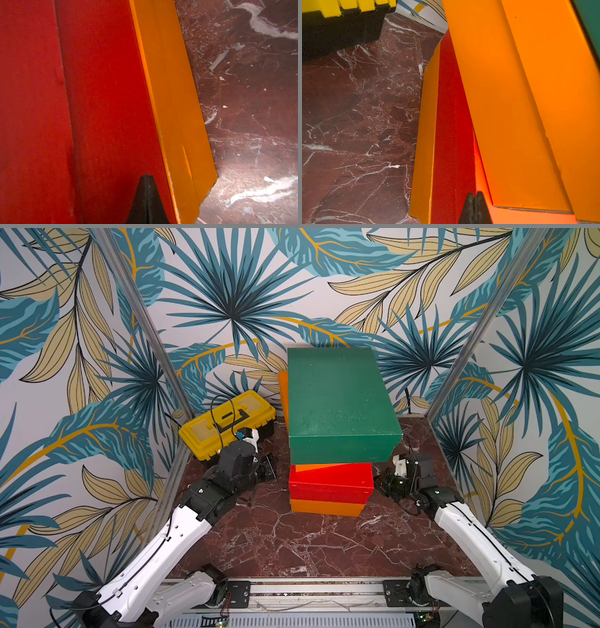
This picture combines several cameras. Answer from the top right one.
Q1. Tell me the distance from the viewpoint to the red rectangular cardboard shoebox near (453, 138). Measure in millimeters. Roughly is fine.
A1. 210 mm

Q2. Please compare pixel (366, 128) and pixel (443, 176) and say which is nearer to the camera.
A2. pixel (443, 176)

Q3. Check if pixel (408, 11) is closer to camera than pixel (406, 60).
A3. nope

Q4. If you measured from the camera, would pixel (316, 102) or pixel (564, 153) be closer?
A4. pixel (564, 153)

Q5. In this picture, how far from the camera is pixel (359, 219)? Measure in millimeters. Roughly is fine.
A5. 302 mm

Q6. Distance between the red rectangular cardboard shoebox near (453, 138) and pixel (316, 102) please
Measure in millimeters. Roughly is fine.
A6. 278 mm

